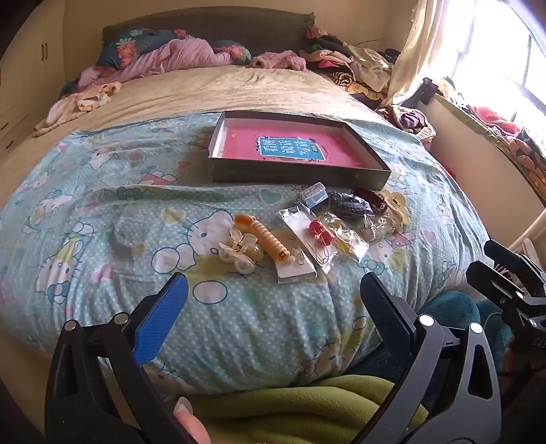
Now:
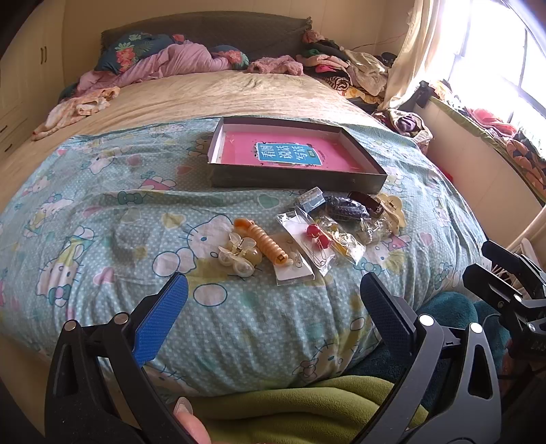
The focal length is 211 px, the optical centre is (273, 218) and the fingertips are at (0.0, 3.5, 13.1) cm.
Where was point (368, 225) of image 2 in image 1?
[371, 222]
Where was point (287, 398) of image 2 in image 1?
[287, 397]
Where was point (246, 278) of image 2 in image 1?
[247, 275]
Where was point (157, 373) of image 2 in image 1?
[156, 371]
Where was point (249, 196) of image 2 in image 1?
[251, 191]
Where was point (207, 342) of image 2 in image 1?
[206, 340]
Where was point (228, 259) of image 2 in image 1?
[229, 256]
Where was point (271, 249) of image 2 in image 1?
[272, 246]
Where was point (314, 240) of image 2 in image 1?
[317, 237]
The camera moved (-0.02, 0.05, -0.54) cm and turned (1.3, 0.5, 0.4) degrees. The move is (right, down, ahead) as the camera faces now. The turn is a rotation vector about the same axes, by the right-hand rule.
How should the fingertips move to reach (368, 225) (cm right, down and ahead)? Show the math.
In image 1: (371, 222)
Lens distortion: small
Without the rotation = (371, 222) rotated by (-1.3, -0.5, -0.4) degrees = (369, 226)
Parallax in x = 369 − 368 = 1 px, too small to triangulate
Depth by eye ≈ 27.7 cm
Right of the camera ≈ 13.4 cm
Down from the camera ≈ 1.0 cm
Offset = (right, down, depth) − fingertips = (13.4, 1.0, 27.7) − (0.0, 3.5, 13.1) = (13.4, -2.5, 14.6) cm
Between the fingers? no
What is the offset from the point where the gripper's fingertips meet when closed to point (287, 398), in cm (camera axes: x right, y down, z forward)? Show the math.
In image 1: (287, 397)
Lens distortion: too large to triangulate
Depth by eye ≈ 15.2 cm
Right of the camera ≈ 1.4 cm
Down from the camera ≈ 17.9 cm
Offset = (right, down, depth) − fingertips = (1.4, 17.9, 15.2) − (0.0, 3.5, 13.1) = (1.4, 14.4, 2.1) cm
Between the fingers? no
